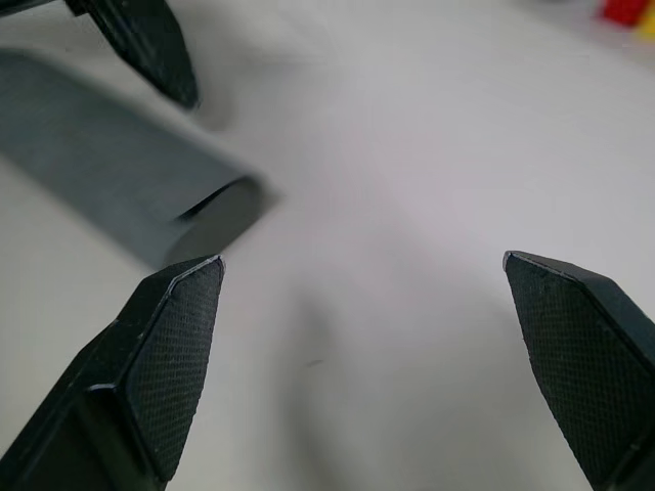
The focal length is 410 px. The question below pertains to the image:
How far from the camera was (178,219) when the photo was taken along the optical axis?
6.86 inches

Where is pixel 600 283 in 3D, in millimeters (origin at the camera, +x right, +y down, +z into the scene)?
(49, 7, 71)

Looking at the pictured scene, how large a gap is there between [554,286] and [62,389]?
8.6cm

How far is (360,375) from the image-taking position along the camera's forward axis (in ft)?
0.52

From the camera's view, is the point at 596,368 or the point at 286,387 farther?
the point at 286,387

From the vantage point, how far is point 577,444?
0.07 m

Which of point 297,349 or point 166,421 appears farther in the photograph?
point 297,349

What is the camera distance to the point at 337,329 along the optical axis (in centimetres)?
17.0

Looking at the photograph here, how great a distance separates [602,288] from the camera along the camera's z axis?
70mm

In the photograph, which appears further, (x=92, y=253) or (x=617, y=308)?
(x=92, y=253)

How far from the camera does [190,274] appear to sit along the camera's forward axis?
0.268ft

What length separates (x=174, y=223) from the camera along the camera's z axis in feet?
0.57

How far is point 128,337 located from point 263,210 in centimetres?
15.5

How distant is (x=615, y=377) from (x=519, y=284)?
0.03 meters

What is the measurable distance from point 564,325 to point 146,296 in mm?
77

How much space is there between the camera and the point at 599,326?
0.07 meters

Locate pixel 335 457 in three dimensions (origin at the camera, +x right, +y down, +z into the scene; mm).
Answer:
(3, 73, 137)

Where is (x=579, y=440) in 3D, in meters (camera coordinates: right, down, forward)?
(0.045, 0.035, 0.071)

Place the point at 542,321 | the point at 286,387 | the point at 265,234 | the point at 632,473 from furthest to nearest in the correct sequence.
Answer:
the point at 265,234 → the point at 286,387 → the point at 542,321 → the point at 632,473

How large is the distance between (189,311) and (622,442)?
3.00 inches

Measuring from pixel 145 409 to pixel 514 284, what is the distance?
8.3cm

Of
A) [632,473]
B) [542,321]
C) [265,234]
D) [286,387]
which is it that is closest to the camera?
[632,473]

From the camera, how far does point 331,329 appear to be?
0.17 meters
